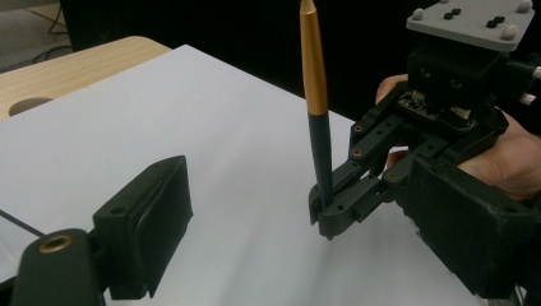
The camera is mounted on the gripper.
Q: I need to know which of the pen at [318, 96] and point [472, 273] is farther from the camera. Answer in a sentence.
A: The farther one is the pen at [318, 96].
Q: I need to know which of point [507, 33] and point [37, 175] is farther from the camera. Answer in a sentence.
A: The farther one is point [37, 175].
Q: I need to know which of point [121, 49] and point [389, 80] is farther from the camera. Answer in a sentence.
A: The farther one is point [121, 49].
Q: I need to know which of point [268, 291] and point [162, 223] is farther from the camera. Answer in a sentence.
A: The farther one is point [268, 291].
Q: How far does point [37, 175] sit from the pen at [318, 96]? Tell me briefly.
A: roughly 26.2 cm
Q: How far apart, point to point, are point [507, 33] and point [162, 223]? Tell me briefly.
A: Best guess: 15.6 cm.
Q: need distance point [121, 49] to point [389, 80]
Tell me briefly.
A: About 43.9 cm apart.
